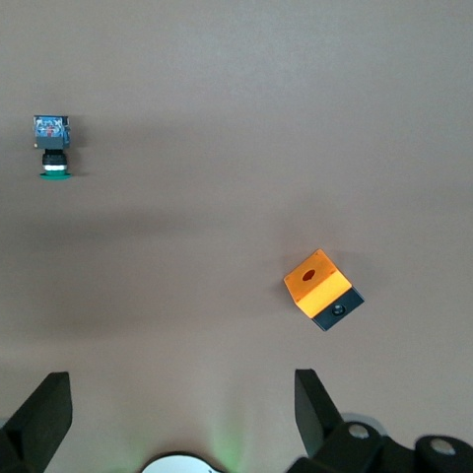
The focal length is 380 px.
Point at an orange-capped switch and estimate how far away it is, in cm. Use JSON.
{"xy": [318, 288], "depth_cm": 50.2}
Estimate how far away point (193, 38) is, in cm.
45.7
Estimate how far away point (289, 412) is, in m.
0.676
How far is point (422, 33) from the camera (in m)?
0.466
